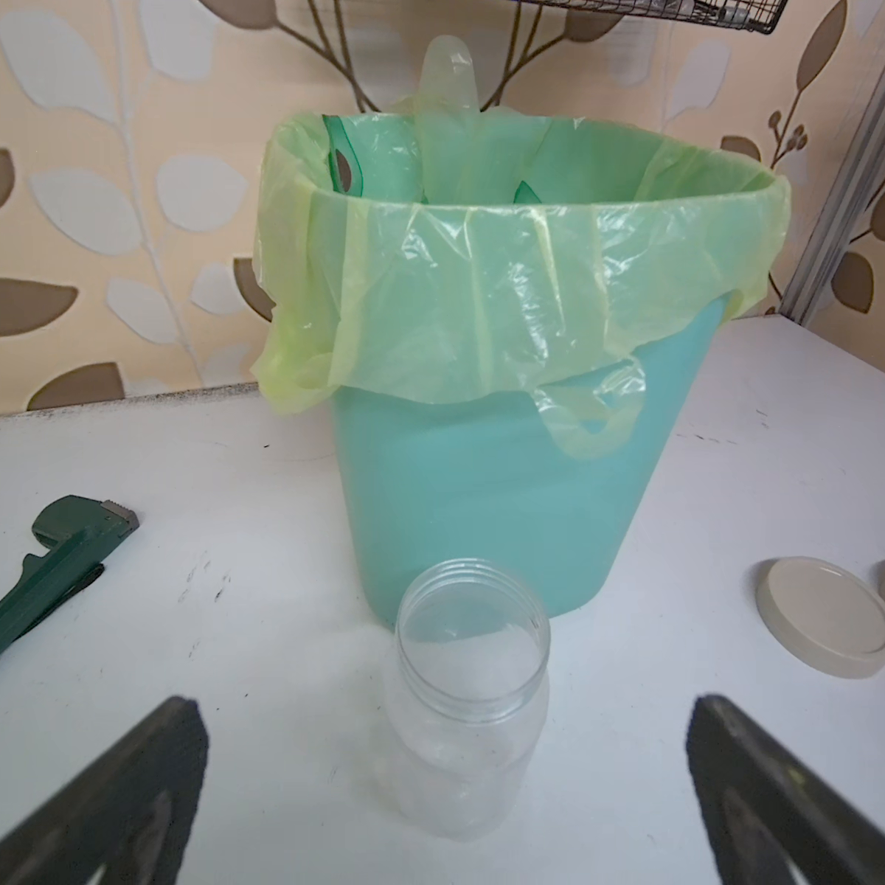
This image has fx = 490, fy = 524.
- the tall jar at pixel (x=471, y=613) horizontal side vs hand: right
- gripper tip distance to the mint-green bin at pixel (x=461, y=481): 13.7 centimeters
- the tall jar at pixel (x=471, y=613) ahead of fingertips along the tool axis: 9.2 centimeters
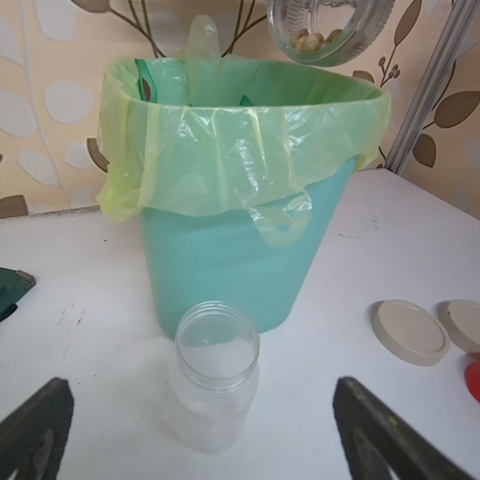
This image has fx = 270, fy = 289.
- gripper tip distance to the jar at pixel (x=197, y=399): 10.6 centimeters
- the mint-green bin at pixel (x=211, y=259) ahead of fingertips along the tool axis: 13.4 centimeters
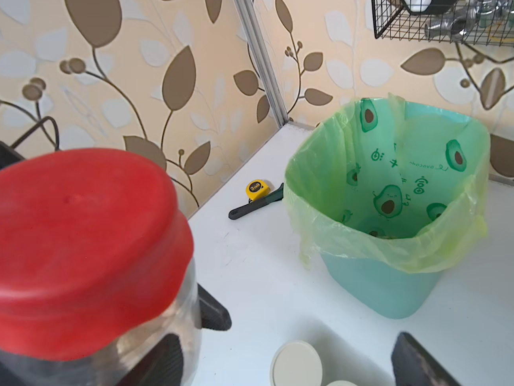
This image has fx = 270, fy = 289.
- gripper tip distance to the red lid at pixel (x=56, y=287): 7.1 centimeters
